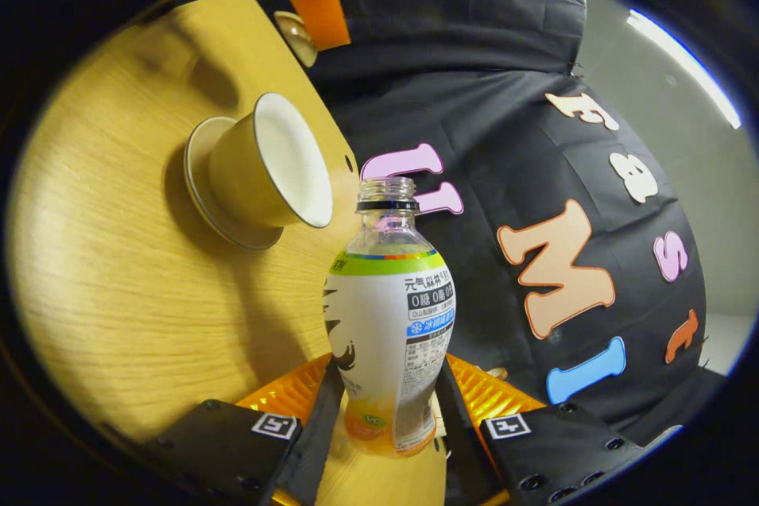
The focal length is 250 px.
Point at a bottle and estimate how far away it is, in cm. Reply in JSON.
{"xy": [389, 287], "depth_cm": 8.7}
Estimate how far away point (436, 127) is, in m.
0.753
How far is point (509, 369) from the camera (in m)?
0.532
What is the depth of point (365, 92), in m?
0.772
